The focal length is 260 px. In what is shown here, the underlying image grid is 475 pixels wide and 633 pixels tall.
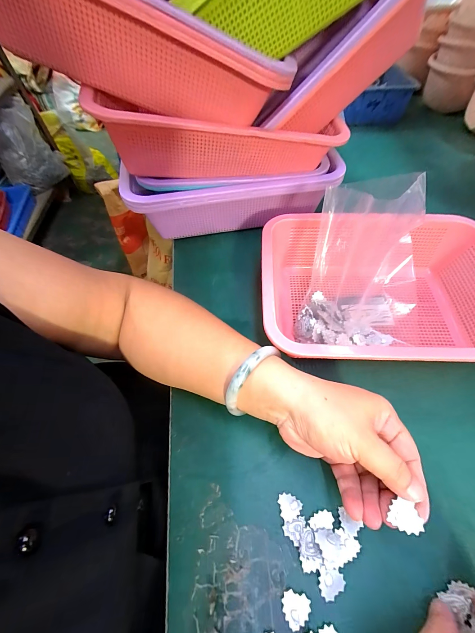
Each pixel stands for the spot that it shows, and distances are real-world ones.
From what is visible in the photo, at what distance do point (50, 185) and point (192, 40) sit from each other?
4.933ft

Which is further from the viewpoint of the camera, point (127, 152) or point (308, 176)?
point (308, 176)

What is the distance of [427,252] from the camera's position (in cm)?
34.5

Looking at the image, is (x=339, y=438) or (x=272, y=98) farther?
(x=272, y=98)

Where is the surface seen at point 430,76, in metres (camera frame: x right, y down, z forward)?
(0.470, -0.583, 0.621)

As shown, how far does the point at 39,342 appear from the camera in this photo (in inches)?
7.16

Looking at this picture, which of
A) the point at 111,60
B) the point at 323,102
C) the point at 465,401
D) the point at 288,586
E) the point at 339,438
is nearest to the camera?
the point at 339,438

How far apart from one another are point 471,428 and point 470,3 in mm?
854

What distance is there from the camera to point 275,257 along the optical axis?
0.363 meters

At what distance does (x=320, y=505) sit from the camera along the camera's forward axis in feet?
0.728

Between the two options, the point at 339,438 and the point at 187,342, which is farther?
the point at 187,342

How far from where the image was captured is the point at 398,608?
18.6cm

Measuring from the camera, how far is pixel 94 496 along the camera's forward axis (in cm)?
16.3

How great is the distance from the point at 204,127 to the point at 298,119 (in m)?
0.113

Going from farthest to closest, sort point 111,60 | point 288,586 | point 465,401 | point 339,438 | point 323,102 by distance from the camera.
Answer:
point 323,102 → point 465,401 → point 111,60 → point 288,586 → point 339,438

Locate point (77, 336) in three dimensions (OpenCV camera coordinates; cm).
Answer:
(-13.7, 1.6, 23.1)

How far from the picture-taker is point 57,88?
75.59 inches

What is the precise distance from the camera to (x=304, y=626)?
0.606ft

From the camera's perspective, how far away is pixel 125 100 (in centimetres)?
27.4

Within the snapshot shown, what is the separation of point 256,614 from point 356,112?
0.826 meters

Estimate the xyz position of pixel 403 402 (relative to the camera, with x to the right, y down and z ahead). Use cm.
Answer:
(17.2, 8.9, 26.4)

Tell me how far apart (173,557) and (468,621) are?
8.64 inches

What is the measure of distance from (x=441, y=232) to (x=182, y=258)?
35.0 cm
